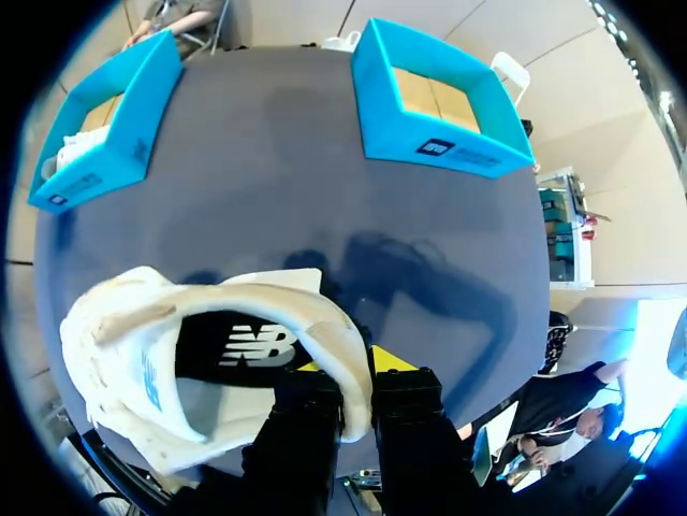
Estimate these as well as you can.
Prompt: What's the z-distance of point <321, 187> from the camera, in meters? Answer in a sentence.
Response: Looking through the camera, point <321, 187> is about 0.345 m away.

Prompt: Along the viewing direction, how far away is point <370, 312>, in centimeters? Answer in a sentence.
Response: The range from the camera to point <370, 312> is 36.5 cm.

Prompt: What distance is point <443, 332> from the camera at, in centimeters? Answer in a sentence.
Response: The z-distance from the camera to point <443, 332> is 41.4 cm.

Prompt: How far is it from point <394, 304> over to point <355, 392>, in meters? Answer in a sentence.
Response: The estimated distance from point <355, 392> to point <394, 304> is 0.309 m.

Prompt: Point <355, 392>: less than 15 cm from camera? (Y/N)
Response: Y

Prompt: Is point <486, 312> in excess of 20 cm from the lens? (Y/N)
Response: Y

